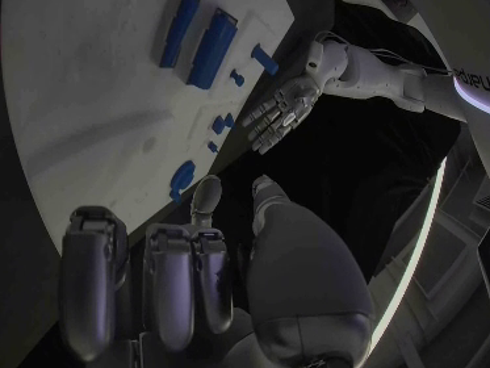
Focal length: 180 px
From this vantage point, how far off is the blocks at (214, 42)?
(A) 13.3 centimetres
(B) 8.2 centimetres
(A)
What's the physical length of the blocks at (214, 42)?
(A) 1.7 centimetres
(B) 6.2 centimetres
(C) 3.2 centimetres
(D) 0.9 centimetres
(B)
